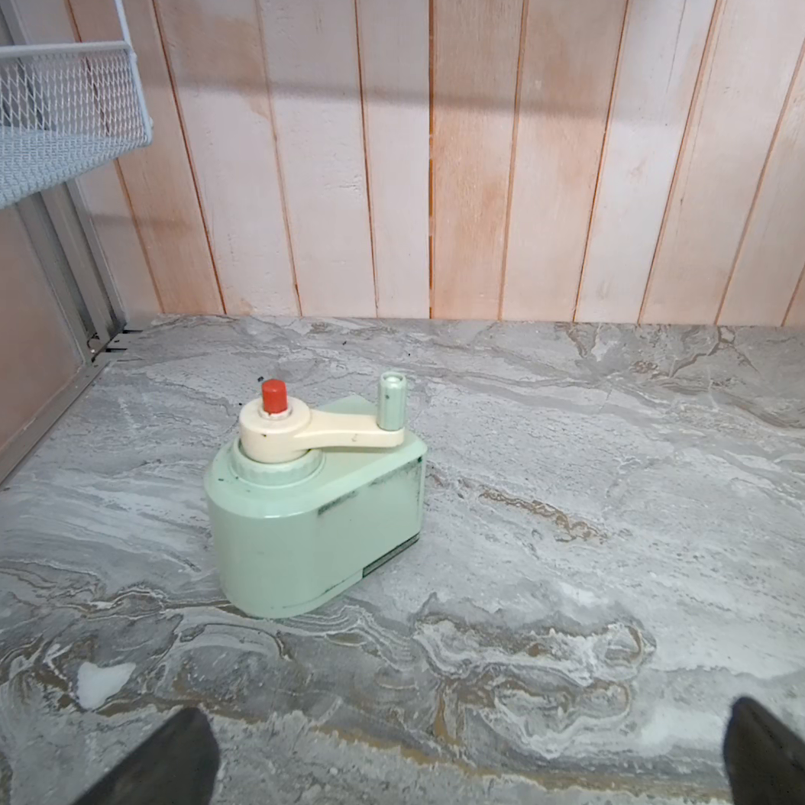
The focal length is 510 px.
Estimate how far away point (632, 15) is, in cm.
35.9
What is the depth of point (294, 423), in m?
0.191
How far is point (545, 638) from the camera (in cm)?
22.5
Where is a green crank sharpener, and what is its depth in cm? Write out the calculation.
Location: (312, 485)
Endpoints: (207, 503), (422, 489)
Size in the image = sqrt((422 - 207)^2 + (503 - 489)^2) = 215 px
True size ≈ 8.6 cm
Depth = focal length * true size / size in the image = 510 * 8.6 / 215 = 20.4 cm
